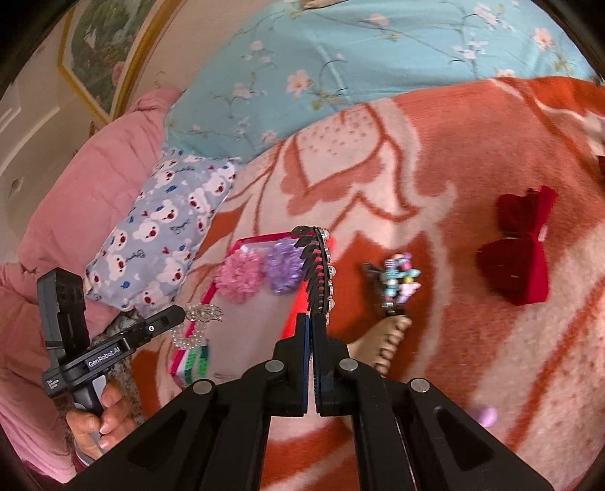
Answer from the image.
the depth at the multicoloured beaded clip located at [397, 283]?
24.3 cm

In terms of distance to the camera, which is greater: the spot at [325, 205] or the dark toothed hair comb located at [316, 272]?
the spot at [325, 205]

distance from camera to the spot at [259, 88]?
42.3 cm

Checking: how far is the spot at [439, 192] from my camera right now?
26.3 cm

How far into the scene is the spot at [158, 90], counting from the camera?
63.2 cm

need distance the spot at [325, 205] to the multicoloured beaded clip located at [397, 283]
19.1 cm

